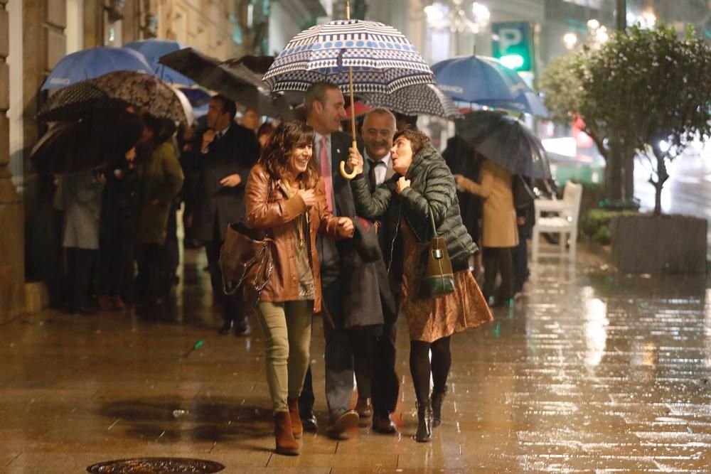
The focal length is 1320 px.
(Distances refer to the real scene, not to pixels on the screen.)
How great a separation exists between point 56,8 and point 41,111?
74.2 inches

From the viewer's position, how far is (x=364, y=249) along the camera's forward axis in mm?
7320

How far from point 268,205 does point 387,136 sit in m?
1.00

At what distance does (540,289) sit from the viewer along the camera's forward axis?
15.3 meters

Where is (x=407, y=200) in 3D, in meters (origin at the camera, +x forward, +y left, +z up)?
(7.29, -0.29, 0.20)

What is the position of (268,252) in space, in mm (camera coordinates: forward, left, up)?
(7133, 471, -85)

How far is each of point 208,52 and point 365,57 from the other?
2308 centimetres

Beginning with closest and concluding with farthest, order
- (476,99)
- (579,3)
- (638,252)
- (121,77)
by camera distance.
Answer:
(121,77), (476,99), (638,252), (579,3)

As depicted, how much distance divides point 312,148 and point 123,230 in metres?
6.11

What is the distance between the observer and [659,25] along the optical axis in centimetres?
1753

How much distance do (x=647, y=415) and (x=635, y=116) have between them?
9.46 metres

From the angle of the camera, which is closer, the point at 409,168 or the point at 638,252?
the point at 409,168

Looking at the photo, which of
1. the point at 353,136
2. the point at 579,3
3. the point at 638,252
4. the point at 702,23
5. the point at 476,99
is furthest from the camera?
the point at 579,3

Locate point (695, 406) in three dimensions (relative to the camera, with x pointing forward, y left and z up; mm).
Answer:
(8516, -2197, -1097)

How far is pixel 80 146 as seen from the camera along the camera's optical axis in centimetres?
1202

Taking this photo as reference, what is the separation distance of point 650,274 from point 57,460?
11537 millimetres

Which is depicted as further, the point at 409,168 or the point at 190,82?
the point at 190,82

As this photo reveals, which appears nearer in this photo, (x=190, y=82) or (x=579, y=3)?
(x=190, y=82)

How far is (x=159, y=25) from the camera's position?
2161cm

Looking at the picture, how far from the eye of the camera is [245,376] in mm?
9453

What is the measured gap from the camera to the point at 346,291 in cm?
739

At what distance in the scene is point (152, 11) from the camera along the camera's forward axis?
20125mm

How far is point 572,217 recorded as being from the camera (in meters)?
19.1
